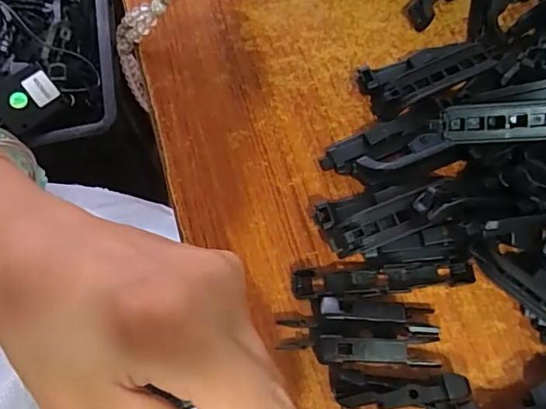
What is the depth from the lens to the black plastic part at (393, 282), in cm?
23.5
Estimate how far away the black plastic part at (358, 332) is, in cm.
22.5
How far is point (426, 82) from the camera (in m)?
0.267
